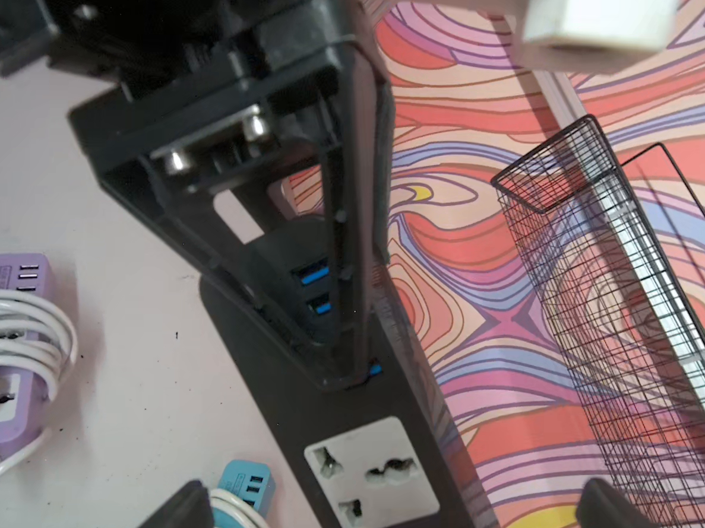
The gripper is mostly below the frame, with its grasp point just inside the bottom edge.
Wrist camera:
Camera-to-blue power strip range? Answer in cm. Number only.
40.7

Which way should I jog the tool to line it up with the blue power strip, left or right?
left

